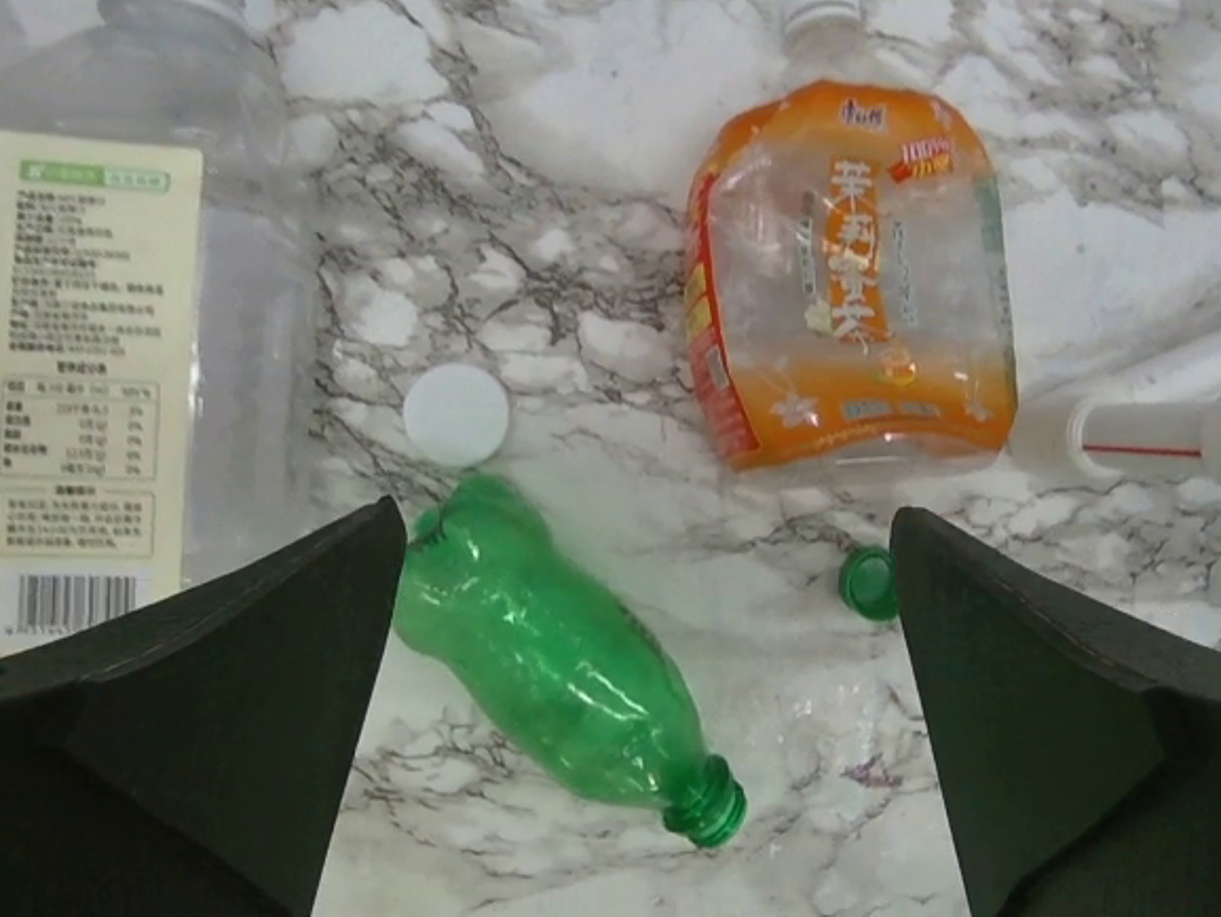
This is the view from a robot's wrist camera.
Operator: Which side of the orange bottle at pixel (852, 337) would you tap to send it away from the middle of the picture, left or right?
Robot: Left
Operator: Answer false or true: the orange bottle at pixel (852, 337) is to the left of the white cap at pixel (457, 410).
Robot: False
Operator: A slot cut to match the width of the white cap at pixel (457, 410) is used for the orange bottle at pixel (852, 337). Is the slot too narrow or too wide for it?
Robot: Too narrow
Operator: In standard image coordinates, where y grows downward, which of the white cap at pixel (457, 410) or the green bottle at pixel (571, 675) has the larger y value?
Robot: The green bottle
